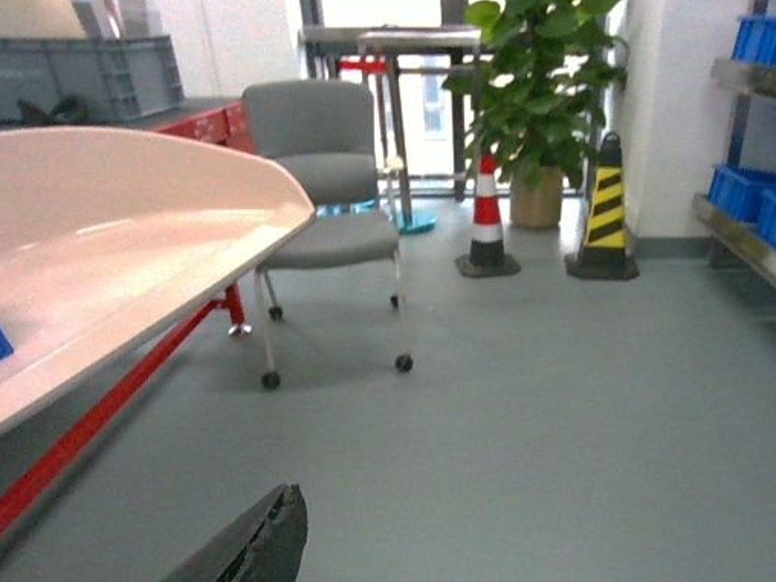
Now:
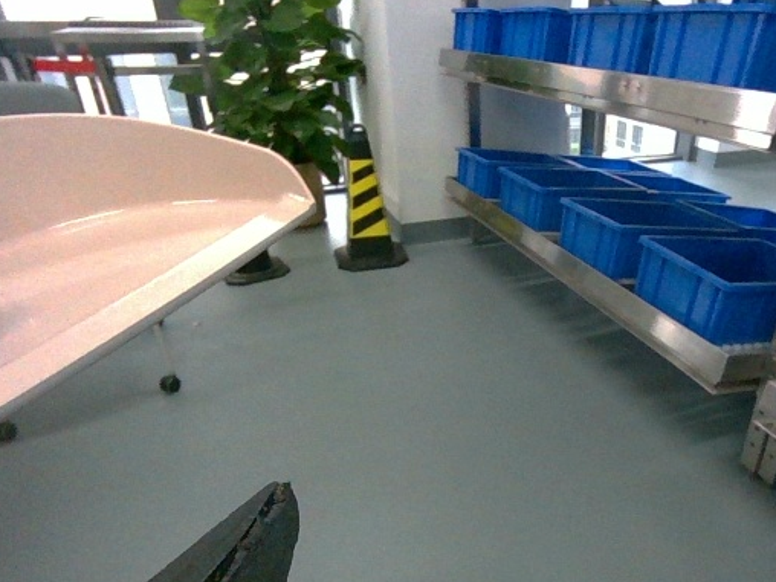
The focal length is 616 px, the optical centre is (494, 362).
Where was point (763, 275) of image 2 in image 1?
out of view
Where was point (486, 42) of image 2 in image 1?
[774, 52]
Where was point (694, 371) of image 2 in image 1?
out of view
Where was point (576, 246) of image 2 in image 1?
out of view
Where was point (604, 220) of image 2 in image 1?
out of view
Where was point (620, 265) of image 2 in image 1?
out of view
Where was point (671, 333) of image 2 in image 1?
out of view
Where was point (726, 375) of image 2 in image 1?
out of view
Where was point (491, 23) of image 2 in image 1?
out of view
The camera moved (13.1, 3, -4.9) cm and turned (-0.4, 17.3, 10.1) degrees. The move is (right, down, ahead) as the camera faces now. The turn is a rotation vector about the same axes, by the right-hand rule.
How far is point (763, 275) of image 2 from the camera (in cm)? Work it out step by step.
Match in image 1: out of view, so can't triangulate
Depth ≈ 186.5 cm
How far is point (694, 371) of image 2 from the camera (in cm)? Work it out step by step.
Match in image 1: out of view, so can't triangulate
Depth ≈ 150.2 cm
